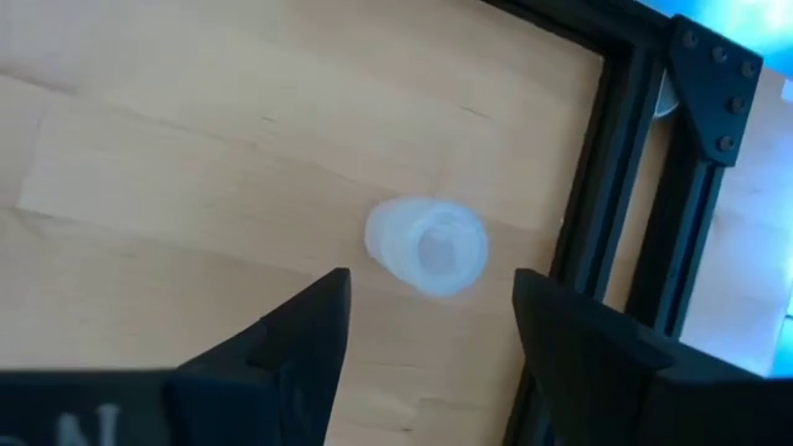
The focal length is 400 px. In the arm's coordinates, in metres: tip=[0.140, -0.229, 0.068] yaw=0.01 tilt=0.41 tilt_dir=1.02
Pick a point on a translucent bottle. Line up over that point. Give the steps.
Translucent bottle: at (425, 233)
Where the gripper would land: (409, 278)
Gap right in the picture ≈ 0.004 m
Gap up in the picture ≈ 0.015 m
Picture right, in the arm's axes = (cos(yaw), sin(yaw)) = (cos(0.01), sin(0.01)) = (1.000, 0.010)
Picture up, in the arm's axes = (-sin(yaw), cos(yaw)) = (-0.010, 1.000)
Move = gap right × picture right + gap up × picture up = 0.004 × (1.000, 0.010) + 0.015 × (-0.010, 1.000) = (0.004, 0.015) m
Target = tip + move = (0.140, -0.229) + (0.004, 0.015) = (0.144, -0.214) m
Length of the move = √(0.004² + 0.015²) = 0.016 m
Lined up before the move (within 0.02 m)? 0.016 < 0.02, so yes
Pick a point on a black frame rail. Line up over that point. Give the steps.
Black frame rail: at (646, 42)
Where the gripper would land: (409, 278)
Gap right in the picture ≈ 0.133 m
Gap up in the picture ≈ 0.110 m
Picture right, in the arm's axes = (cos(yaw), sin(yaw)) = (cos(0.01), sin(0.01)) = (1.000, 0.010)
Picture up, in the arm's axes = (-sin(yaw), cos(yaw)) = (-0.010, 1.000)
Move = gap right × picture right + gap up × picture up = 0.133 × (1.000, 0.010) + 0.110 × (-0.010, 1.000) = (0.132, 0.111) m
Target = tip + move = (0.140, -0.229) + (0.132, 0.111) = (0.272, -0.118) m
Length of the move = √(0.132² + 0.111²) = 0.172 m
Lined up before the move (within 0.02 m)? 0.172 ≥ 0.02, so no
